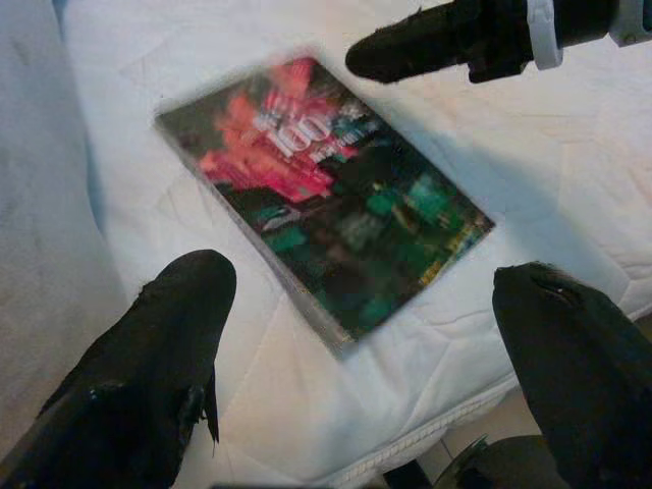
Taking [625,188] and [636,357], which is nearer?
[636,357]

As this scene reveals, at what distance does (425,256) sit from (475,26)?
0.417ft

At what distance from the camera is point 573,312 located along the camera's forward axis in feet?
0.238

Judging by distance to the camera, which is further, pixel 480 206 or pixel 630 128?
pixel 630 128

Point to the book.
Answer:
(326, 214)

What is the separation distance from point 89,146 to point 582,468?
274 millimetres

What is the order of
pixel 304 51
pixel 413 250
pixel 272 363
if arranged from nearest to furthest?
pixel 272 363, pixel 413 250, pixel 304 51

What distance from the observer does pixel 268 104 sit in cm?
29.2

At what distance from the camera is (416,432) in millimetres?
253

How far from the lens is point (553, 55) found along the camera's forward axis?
0.624 feet

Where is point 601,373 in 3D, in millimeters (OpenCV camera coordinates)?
(42, 20, 64)

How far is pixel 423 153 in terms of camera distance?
306 mm

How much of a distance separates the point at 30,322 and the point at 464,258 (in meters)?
0.229

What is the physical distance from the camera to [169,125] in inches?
10.41

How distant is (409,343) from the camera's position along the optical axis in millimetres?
240

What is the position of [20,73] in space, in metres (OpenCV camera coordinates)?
(-0.116, -0.064, 0.155)

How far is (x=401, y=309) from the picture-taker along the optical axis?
0.241 m

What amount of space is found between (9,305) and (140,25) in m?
0.281
